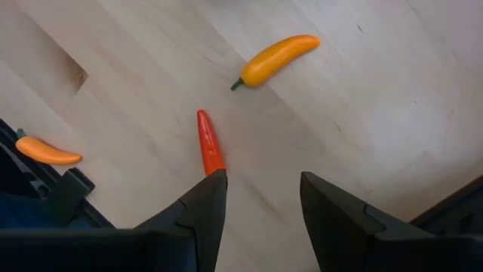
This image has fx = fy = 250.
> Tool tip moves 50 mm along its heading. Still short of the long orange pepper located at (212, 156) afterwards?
Yes.
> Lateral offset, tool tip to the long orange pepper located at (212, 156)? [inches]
left 1.3
